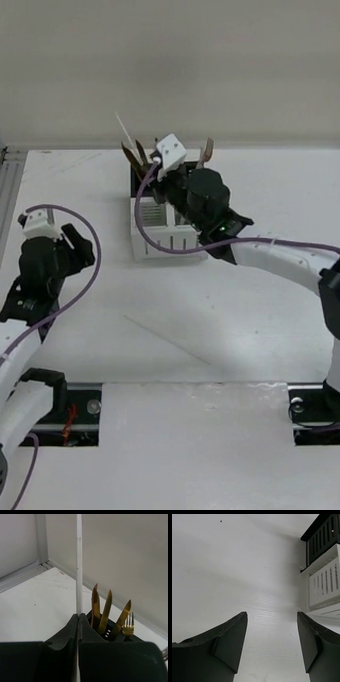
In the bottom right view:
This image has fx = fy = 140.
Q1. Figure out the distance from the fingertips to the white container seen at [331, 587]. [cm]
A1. 15.2

